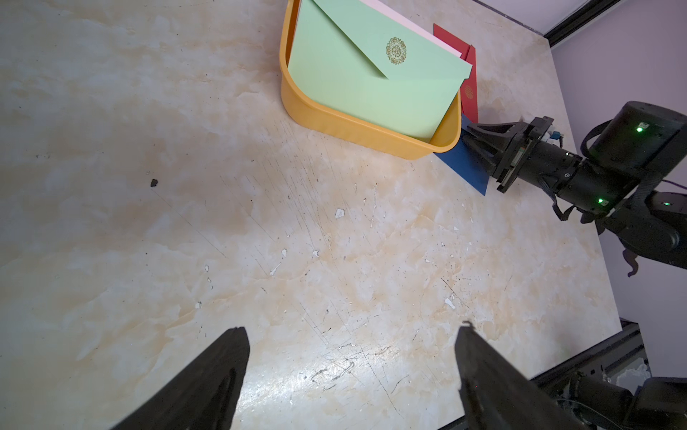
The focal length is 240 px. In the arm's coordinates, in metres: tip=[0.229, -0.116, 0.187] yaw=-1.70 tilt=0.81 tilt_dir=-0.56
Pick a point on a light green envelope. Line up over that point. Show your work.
Light green envelope: pixel (363, 65)
Going straight down, the gripper lands at: (277, 298)
Gap right in the image ~ 0.073 m
Gap up in the image ~ 0.246 m
Image right, in the arm's axes = (cos(yaw), sin(yaw)) = (cos(-1.70), sin(-1.70)) = (-0.129, -0.992)
Image up, in the arm's axes = (-sin(yaw), cos(yaw)) = (0.992, -0.129)
Move = gap right * image right + gap up * image up = 0.073 * (-0.129, -0.992) + 0.246 * (0.992, -0.129) = (0.235, -0.104) m
New position = tip + move = (0.229, -0.116) + (0.235, -0.104) = (0.464, -0.220) m
Length of the move = sqrt(0.235**2 + (-0.104)**2) = 0.257 m
Lined up already (within 0.02 m)? 0.257 >= 0.02, so no
